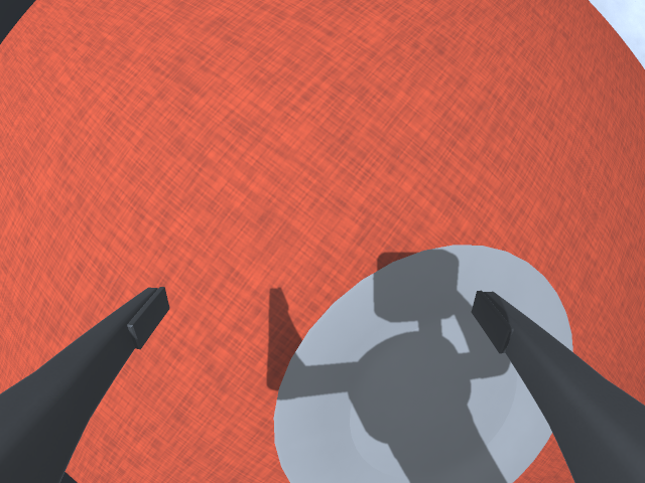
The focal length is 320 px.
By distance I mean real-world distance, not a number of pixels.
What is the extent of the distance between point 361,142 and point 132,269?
195 millimetres

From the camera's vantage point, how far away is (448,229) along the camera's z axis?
0.226m

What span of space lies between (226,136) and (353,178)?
0.321 feet

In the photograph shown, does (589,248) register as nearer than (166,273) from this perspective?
No

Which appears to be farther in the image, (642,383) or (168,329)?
(642,383)

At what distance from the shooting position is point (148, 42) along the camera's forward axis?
21.2 cm

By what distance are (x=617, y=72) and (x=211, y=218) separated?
0.528 metres

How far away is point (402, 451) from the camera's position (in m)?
0.216

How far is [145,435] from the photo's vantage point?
20.5 centimetres

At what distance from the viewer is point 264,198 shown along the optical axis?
8.54 inches

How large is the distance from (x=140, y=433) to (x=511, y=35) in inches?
20.28

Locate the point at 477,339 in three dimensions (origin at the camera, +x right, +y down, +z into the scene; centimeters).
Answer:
(12.2, 7.8, 22.2)

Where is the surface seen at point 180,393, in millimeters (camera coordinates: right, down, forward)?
(-109, 118, 209)

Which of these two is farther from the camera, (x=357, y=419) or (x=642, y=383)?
(x=642, y=383)

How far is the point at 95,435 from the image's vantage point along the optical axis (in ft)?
0.657

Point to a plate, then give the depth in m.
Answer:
(416, 377), 0.218 m

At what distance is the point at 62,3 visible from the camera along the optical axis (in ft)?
0.668

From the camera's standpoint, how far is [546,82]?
0.784 feet
